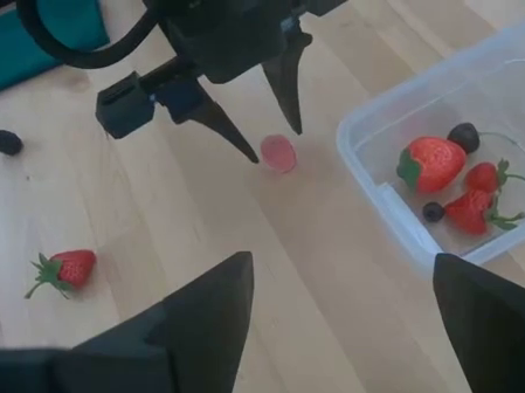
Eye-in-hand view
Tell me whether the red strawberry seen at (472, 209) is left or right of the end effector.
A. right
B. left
A

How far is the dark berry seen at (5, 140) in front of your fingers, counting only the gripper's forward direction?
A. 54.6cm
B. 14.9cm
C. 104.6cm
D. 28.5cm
D

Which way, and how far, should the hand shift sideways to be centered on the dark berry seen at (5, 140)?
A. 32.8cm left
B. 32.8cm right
A

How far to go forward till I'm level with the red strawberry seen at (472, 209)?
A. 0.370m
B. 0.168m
B

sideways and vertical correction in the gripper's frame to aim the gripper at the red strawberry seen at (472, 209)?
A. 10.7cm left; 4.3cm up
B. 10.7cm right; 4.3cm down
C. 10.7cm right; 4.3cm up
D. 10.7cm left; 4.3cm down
B

